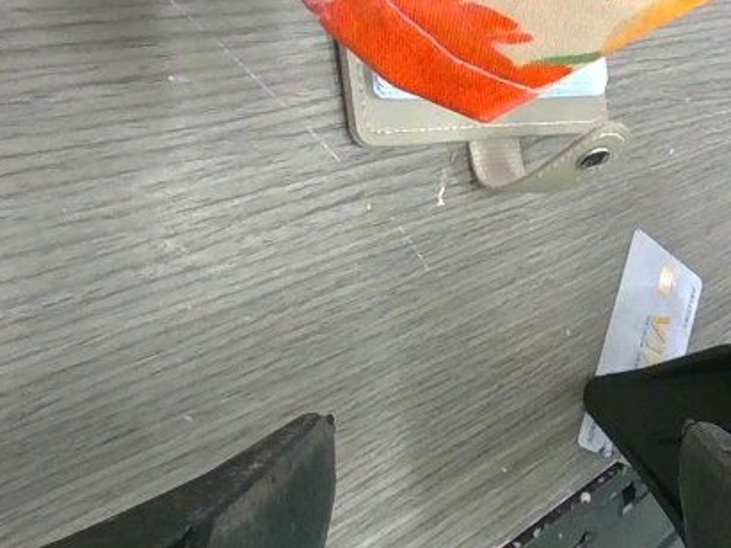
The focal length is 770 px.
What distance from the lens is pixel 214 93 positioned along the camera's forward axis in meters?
0.187

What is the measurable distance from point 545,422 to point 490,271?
5.8 centimetres

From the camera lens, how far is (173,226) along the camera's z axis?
18.2cm

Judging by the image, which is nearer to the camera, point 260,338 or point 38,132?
point 38,132

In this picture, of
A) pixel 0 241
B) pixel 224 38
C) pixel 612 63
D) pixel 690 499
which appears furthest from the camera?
pixel 612 63

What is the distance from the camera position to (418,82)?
4.61 inches

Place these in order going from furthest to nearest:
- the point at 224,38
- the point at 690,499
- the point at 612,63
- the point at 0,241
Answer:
the point at 612,63 → the point at 224,38 → the point at 0,241 → the point at 690,499

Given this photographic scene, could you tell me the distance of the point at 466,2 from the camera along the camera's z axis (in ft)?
0.324

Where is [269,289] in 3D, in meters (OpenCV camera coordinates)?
(-0.022, 0.004, 0.195)

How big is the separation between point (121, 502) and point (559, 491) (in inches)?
5.79

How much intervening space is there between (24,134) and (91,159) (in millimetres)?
13

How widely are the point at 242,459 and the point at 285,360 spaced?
0.260ft

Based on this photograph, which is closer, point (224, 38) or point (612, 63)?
point (224, 38)

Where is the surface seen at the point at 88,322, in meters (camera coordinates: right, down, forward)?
(-0.056, 0.011, 0.172)

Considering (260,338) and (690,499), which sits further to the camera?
(260,338)

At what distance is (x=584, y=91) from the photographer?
0.248 m

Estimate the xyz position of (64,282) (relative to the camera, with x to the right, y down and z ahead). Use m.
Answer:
(-0.059, 0.002, 0.169)

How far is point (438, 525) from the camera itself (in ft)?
0.740

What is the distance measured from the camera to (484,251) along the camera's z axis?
9.25 inches

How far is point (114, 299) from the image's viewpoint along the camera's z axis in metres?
0.175

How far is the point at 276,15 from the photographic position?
19.5 centimetres

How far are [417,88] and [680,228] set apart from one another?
0.706 feet

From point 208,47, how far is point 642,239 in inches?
6.85
